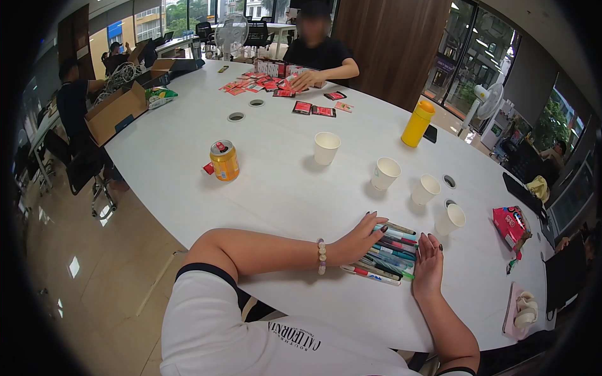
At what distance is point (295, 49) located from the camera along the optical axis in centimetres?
98.2

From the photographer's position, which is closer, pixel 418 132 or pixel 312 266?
pixel 312 266

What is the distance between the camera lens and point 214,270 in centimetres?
23.0

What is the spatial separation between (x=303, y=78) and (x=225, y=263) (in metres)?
0.709

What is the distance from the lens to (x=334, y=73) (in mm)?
735

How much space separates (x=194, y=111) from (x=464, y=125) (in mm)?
1930

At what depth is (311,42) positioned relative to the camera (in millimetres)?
853

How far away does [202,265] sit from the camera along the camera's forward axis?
0.231 m

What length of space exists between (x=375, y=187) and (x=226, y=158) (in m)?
0.382

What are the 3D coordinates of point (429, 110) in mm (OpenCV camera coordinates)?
(438, -260, 520)

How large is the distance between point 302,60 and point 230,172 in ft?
2.917

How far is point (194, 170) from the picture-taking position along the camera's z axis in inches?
18.31

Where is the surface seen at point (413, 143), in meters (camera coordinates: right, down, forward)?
(0.420, -0.162, 0.625)

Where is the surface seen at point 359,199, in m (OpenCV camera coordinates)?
(0.146, 0.030, 0.475)

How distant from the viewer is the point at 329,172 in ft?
1.713

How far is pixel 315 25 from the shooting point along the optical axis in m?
0.746

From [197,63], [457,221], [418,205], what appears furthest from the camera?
[197,63]

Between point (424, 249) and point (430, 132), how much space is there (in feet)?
2.032

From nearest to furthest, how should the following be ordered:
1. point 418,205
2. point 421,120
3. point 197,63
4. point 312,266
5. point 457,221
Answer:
point 312,266 < point 457,221 < point 418,205 < point 421,120 < point 197,63

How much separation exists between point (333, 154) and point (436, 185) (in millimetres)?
302

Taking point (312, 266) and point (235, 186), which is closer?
point (312, 266)

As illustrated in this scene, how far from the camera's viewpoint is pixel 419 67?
1084 millimetres
